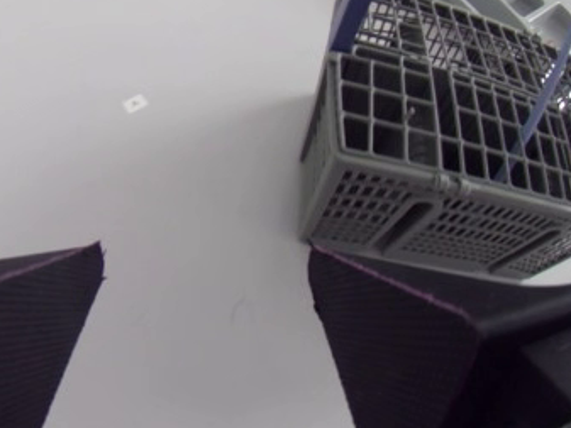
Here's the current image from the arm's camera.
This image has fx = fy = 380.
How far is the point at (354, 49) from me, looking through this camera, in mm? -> 190 mm
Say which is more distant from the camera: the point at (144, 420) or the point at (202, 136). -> The point at (202, 136)
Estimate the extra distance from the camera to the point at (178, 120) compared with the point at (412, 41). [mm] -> 88 mm
